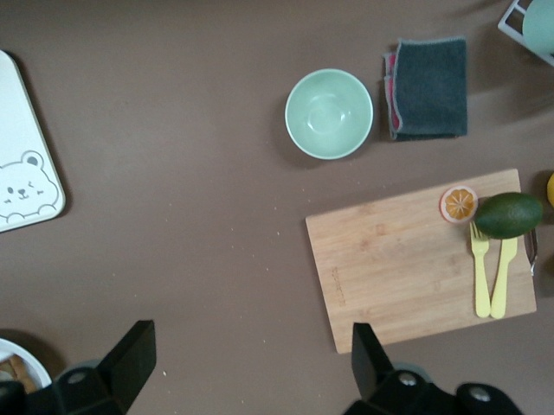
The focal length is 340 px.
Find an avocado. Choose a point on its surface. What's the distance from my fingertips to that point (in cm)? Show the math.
Where the fingertips would meet: pixel (257, 330), depth ≈ 16.4 cm
Avocado: pixel (511, 213), depth ≈ 45.2 cm
Forward = object depth - fingertip depth = 45.2 - 16.4 = 28.8 cm
Right of the fingertips ≈ 32.7 cm
Down from the fingertips ≈ -5.3 cm
Straight-line distance = √(forward² + right² + down²) = √(28.8² + 32.7² + (-5.3)²) = 43.9 cm
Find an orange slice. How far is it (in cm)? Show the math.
Location: (459, 201)
Edge pixels: (440, 204), (477, 204)
Size in pixels = 477 - 440 = 37 px
Actual size ≈ 5.6 cm
Distance = focal length · actual size / size in pixels = 340 · 5.6 / 37 = 51.5 cm
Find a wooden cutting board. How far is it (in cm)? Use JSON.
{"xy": [395, 264], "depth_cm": 53.1}
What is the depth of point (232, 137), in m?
0.52
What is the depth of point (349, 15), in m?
0.49
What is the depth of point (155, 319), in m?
0.57
